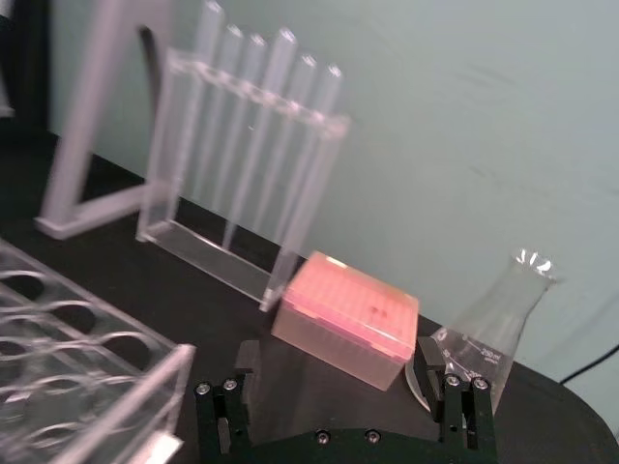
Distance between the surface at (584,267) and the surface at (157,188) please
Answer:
About 70.6cm, straight-line.
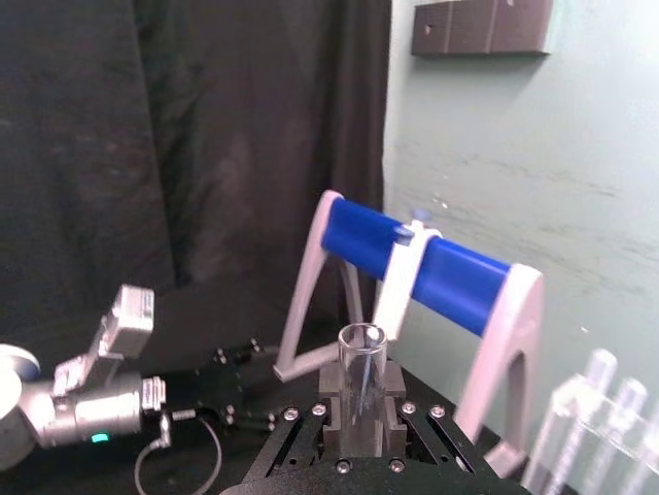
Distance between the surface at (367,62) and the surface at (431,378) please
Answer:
About 74.9cm, straight-line.
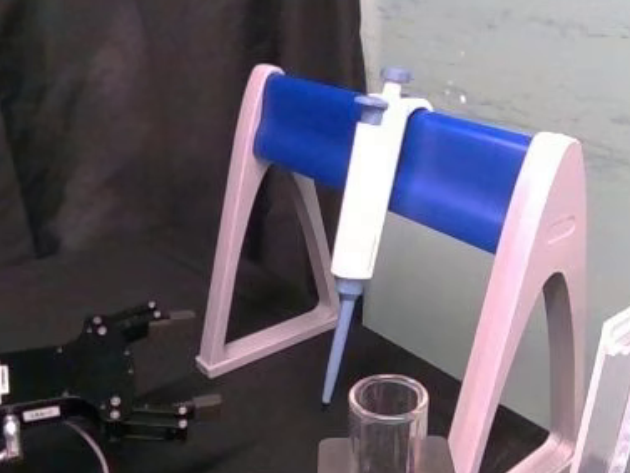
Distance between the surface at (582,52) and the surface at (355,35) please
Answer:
About 32.9cm, straight-line.
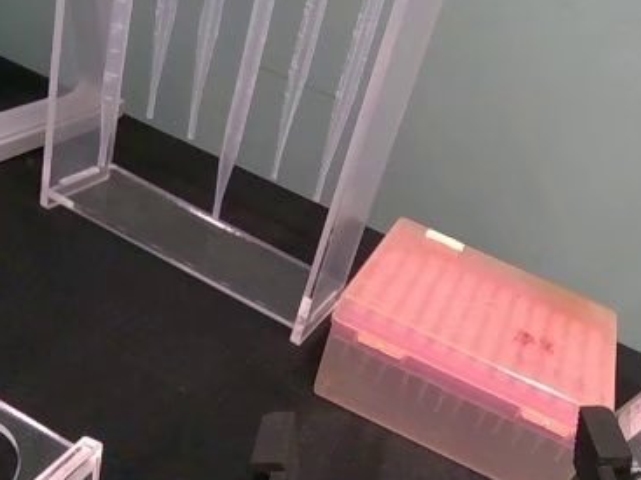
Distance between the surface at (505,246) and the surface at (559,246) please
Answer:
About 5.7cm, straight-line.
